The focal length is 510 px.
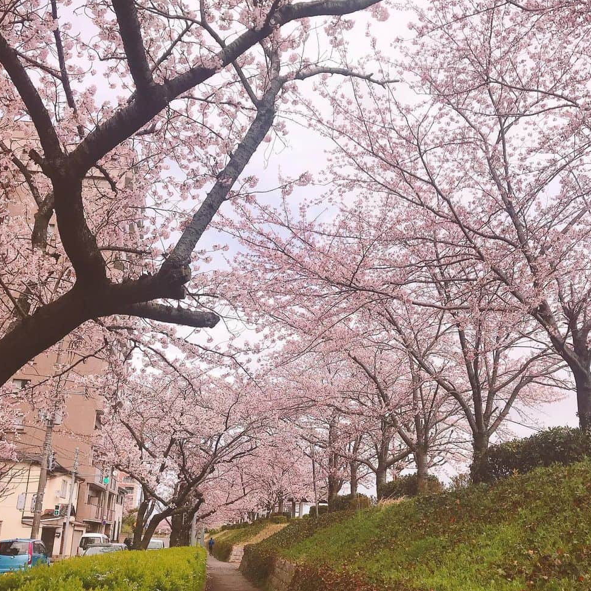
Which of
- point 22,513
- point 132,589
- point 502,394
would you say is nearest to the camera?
point 132,589

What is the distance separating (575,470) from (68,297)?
8207mm

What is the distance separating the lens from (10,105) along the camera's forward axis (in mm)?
6368

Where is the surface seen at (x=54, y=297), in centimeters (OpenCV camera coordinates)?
(-291, 3, 619)

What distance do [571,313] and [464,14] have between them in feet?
18.9

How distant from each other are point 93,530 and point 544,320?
164 ft

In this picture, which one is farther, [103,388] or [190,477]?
[190,477]

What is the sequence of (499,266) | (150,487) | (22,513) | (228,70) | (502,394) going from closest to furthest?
1. (228,70)
2. (499,266)
3. (150,487)
4. (502,394)
5. (22,513)

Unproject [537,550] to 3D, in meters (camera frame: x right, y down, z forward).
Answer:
(2.79, 2.94, 5.84)

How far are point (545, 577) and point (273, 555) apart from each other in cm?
1516

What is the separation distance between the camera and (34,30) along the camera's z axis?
554cm

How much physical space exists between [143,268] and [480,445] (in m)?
8.95

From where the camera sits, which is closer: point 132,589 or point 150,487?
point 132,589

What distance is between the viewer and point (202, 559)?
1816 cm

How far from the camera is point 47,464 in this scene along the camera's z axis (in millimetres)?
21360

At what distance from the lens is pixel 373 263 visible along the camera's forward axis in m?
9.95

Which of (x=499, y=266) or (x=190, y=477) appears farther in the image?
(x=190, y=477)

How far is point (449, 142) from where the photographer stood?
973 cm

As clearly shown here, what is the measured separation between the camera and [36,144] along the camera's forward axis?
8008 mm

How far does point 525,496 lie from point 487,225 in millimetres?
5183

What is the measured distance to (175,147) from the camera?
7472 millimetres

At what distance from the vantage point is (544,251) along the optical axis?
953cm

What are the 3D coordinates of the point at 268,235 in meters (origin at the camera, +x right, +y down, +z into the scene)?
(-0.50, -1.11, 9.58)
